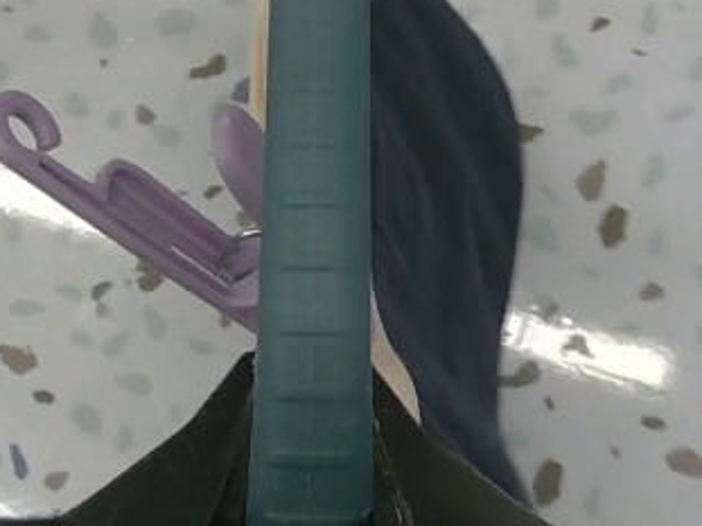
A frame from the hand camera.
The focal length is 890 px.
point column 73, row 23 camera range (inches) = 17.3
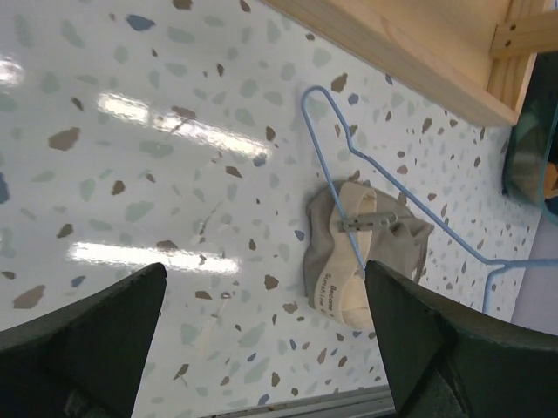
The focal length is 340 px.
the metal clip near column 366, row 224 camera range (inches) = 12.3
